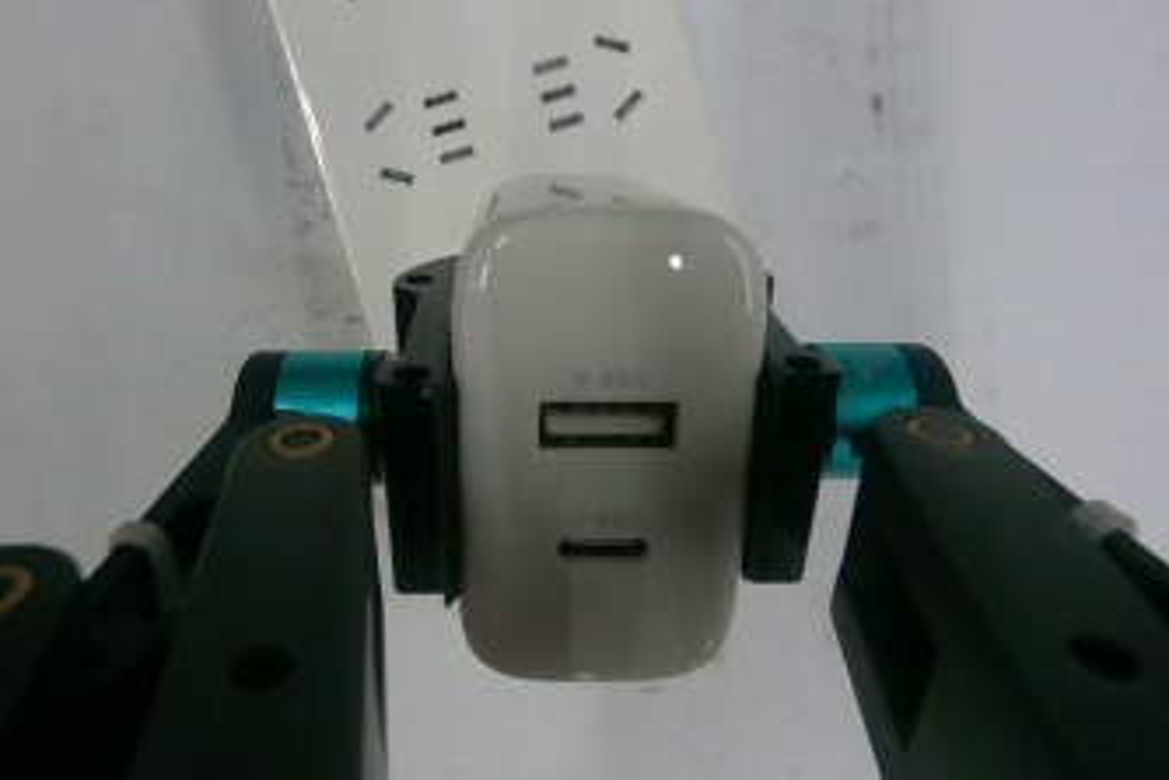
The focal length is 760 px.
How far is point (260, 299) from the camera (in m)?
0.204
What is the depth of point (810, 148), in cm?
19.7
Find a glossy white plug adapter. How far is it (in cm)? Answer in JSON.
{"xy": [610, 292], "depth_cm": 8.6}
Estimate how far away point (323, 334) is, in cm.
20.4
